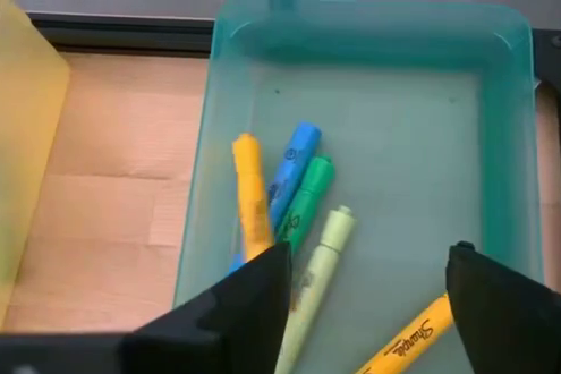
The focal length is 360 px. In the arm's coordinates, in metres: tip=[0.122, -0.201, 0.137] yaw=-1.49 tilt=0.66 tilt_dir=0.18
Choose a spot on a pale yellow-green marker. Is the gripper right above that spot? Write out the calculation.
Pale yellow-green marker: at (319, 272)
Going straight down, the gripper lands at: (366, 291)
Gap right in the image ≈ -0.029 m
Gap up in the image ≈ 0.010 m
Image right, in the arm's axes = (cos(yaw), sin(yaw)) = (cos(-1.49), sin(-1.49)) = (0.081, -0.997)
Image up, in the arm's axes = (-sin(yaw), cos(yaw)) = (0.997, 0.081)
Move = gap right × image right + gap up × image up = -0.029 × (0.081, -0.997) + 0.010 × (0.997, 0.081) = (0.008, 0.030) m
Target = tip + move = (0.122, -0.201) + (0.008, 0.030) = (0.130, -0.171) m
Distance to move = √(0.008² + 0.030²) = 0.031 m
Lined up (within 0.02 m)? 0.031 ≥ 0.02, so no
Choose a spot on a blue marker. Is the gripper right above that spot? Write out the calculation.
Blue marker: at (295, 159)
Going straight down, the gripper lands at: (366, 291)
Gap right in the image ≈ -0.045 m
Gap up in the image ≈ 0.081 m
Image right, in the arm's axes = (cos(yaw), sin(yaw)) = (cos(-1.49), sin(-1.49)) = (0.081, -0.997)
Image up, in the arm's axes = (-sin(yaw), cos(yaw)) = (0.997, 0.081)
Move = gap right × image right + gap up × image up = -0.045 × (0.081, -0.997) + 0.081 × (0.997, 0.081) = (0.077, 0.051) m
Target = tip + move = (0.122, -0.201) + (0.077, 0.051) = (0.199, -0.150) m
Distance to move = √(0.077² + 0.051²) = 0.092 m
Lined up (within 0.02 m)? 0.092 ≥ 0.02, so no
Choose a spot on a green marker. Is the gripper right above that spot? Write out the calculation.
Green marker: at (305, 203)
Going straight down, the gripper lands at: (366, 291)
Gap right in the image ≈ -0.038 m
Gap up in the image ≈ 0.053 m
Image right, in the arm's axes = (cos(yaw), sin(yaw)) = (cos(-1.49), sin(-1.49)) = (0.081, -0.997)
Image up, in the arm's axes = (-sin(yaw), cos(yaw)) = (0.997, 0.081)
Move = gap right × image right + gap up × image up = -0.038 × (0.081, -0.997) + 0.053 × (0.997, 0.081) = (0.050, 0.042) m
Target = tip + move = (0.122, -0.201) + (0.050, 0.042) = (0.172, -0.159) m
Distance to move = √(0.050² + 0.042²) = 0.065 m
Lined up (within 0.02 m)? 0.065 ≥ 0.02, so no
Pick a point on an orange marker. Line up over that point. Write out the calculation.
Orange marker: at (249, 194)
Going straight down, the gripper lands at: (366, 291)
Gap right in the image ≈ -0.067 m
Gap up in the image ≈ 0.052 m
Image right, in the arm's axes = (cos(yaw), sin(yaw)) = (cos(-1.49), sin(-1.49)) = (0.081, -0.997)
Image up, in the arm's axes = (-sin(yaw), cos(yaw)) = (0.997, 0.081)
Move = gap right × image right + gap up × image up = -0.067 × (0.081, -0.997) + 0.052 × (0.997, 0.081) = (0.046, 0.071) m
Target = tip + move = (0.122, -0.201) + (0.046, 0.071) = (0.168, -0.130) m
Distance to move = √(0.046² + 0.071²) = 0.085 m
Lined up to begin with (within 0.02 m)? 0.085 ≥ 0.02, so no
